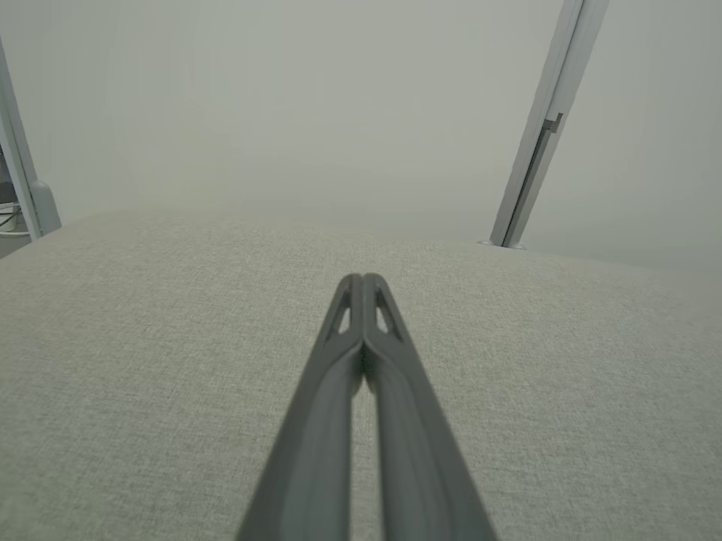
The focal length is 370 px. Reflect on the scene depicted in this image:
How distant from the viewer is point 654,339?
1.029 feet

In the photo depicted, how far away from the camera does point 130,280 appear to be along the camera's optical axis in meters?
0.326

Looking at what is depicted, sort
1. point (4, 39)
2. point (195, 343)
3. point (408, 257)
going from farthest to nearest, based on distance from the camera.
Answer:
1. point (4, 39)
2. point (408, 257)
3. point (195, 343)

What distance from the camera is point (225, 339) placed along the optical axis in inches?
10.72

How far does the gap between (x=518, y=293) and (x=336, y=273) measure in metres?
0.179

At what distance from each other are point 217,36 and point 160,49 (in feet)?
0.359

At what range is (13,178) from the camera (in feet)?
2.606

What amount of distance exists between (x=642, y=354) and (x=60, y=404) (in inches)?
16.23

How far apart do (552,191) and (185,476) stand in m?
0.740

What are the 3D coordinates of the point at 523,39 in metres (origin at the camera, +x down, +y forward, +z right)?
(-0.376, 0.574, 0.265)

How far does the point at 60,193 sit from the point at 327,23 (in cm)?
68.0

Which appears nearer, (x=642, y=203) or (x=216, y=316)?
(x=216, y=316)

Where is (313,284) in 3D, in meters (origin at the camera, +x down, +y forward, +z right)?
(0.012, 0.341, -0.043)

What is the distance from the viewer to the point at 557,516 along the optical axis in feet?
0.623

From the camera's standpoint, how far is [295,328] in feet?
0.937

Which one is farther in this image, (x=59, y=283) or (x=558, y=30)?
(x=558, y=30)

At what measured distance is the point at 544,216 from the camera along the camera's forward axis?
2.408 ft

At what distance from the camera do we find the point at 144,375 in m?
0.240

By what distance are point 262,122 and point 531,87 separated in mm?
482

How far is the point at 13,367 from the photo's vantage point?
0.767 feet

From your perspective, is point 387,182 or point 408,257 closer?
point 408,257

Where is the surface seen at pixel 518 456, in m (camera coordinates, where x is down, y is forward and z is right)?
(0.109, 0.214, 0.092)

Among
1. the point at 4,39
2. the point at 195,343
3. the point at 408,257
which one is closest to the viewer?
the point at 195,343
